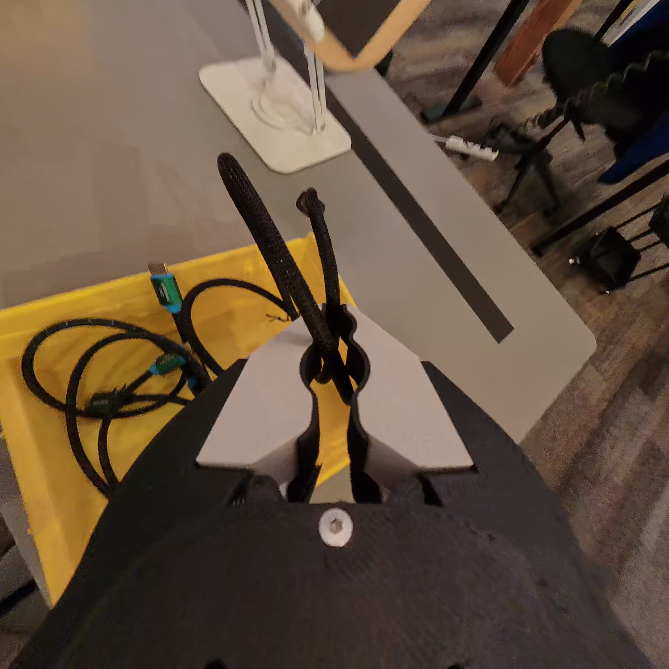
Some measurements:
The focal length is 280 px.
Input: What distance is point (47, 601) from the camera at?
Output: 22 cm
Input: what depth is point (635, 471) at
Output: 131 cm
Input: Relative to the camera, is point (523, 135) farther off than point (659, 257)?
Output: no
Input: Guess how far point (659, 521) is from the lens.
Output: 127 cm
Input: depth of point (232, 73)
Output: 46 cm
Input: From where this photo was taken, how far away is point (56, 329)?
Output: 22 cm
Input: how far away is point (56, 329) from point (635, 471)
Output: 206 cm
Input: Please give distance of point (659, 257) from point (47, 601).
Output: 310 cm
